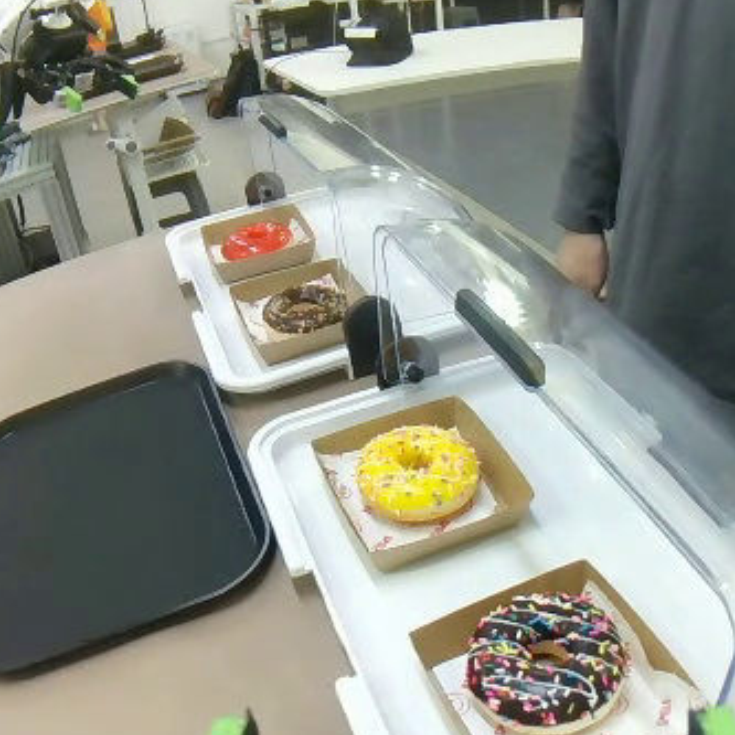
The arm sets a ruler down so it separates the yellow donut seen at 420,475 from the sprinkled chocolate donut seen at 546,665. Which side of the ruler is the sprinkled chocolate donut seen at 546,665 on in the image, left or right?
Right.
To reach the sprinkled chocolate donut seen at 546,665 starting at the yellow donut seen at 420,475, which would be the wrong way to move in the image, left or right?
Left.
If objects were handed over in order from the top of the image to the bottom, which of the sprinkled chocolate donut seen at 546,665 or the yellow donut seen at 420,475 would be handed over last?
The sprinkled chocolate donut.
